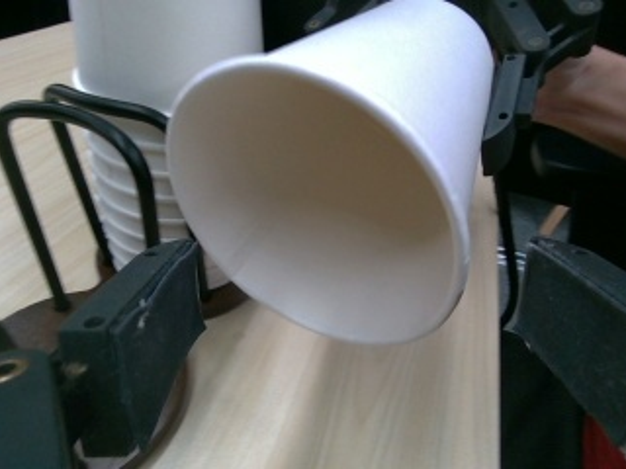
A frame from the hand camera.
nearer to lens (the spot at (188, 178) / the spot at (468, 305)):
The spot at (188, 178).
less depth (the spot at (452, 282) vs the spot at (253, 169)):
The spot at (452, 282).
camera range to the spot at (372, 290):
135 millimeters.
